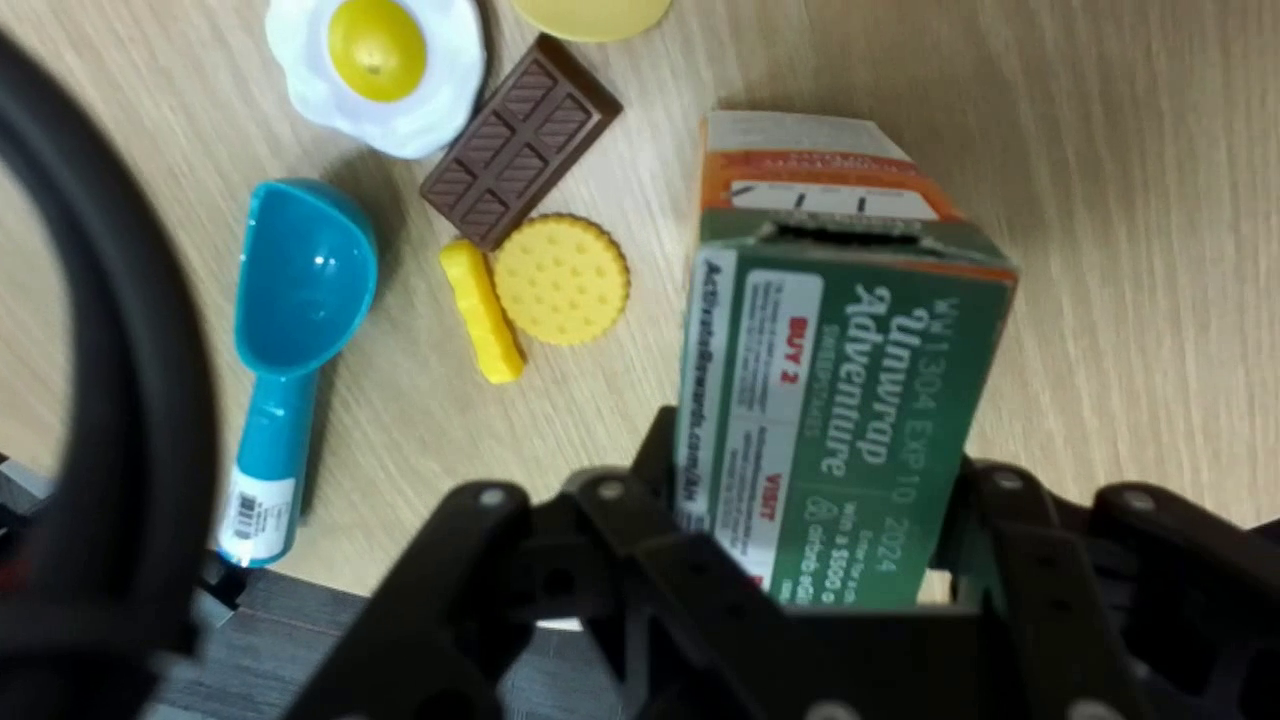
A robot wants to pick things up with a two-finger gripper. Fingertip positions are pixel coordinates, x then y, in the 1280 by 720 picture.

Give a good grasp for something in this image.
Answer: [[241, 210], [416, 303]]

